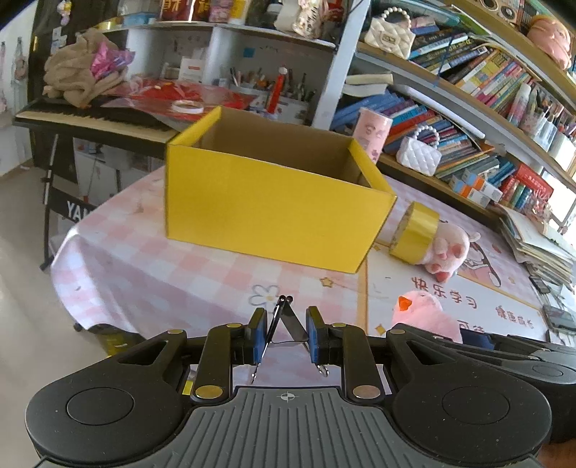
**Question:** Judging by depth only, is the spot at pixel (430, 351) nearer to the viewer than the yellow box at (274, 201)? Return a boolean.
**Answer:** true

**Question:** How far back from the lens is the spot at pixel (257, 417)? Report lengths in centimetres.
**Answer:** 5 centimetres or so.

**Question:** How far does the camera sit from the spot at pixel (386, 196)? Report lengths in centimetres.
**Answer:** About 27 centimetres.

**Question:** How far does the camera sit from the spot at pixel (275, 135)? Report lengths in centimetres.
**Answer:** That's 43 centimetres.

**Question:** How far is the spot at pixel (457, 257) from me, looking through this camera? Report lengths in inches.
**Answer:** Around 13 inches.

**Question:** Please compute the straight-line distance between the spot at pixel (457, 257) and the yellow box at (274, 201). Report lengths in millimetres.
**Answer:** It's about 274 millimetres.

